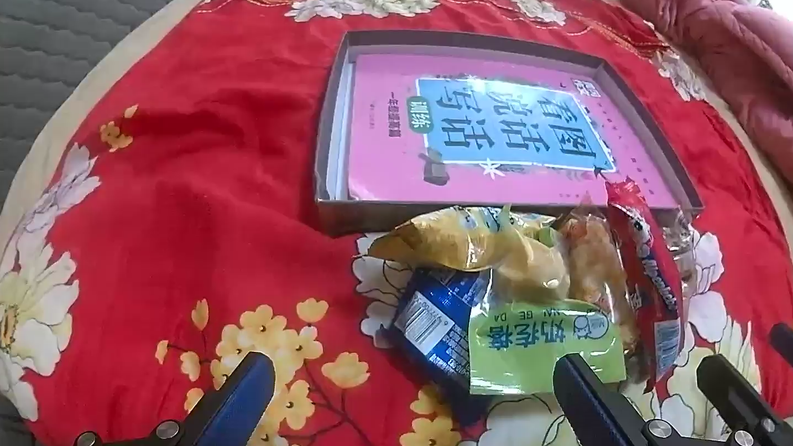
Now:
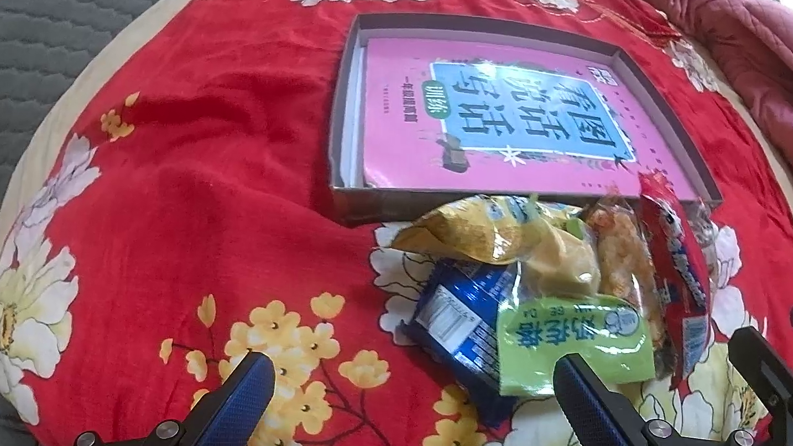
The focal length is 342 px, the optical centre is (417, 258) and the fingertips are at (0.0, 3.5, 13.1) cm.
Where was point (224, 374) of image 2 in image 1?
[217, 374]
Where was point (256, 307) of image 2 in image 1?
[246, 311]
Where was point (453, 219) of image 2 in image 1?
[425, 229]
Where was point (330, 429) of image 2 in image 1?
[313, 425]
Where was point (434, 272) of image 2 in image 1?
[412, 279]
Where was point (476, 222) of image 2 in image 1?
[449, 231]
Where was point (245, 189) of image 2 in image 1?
[237, 201]
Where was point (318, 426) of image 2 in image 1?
[302, 422]
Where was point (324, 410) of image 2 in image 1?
[307, 407]
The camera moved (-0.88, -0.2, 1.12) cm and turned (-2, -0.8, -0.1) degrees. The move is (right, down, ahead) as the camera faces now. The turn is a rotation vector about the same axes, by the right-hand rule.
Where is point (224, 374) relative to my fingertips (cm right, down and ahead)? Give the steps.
In image 1: (217, 374)
Lens distortion: too large to triangulate
Depth by eye ≈ 14.1 cm
Right of the camera ≈ -9.4 cm
Down from the camera ≈ 5.6 cm
Offset = (right, down, depth) - fingertips = (-9.4, 5.6, 14.1) - (0.0, 3.5, 13.1) = (-9.4, 2.1, 1.0) cm
Between the fingers? no
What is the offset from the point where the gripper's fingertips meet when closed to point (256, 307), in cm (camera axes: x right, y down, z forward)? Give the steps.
In image 1: (246, 311)
Lens distortion: too large to triangulate
Depth by eye ≈ 15.8 cm
Right of the camera ≈ -8.1 cm
Down from the camera ≈ 2.5 cm
Offset = (right, down, depth) - fingertips = (-8.1, 2.5, 15.8) - (0.0, 3.5, 13.1) = (-8.1, -1.0, 2.7) cm
Between the fingers? no
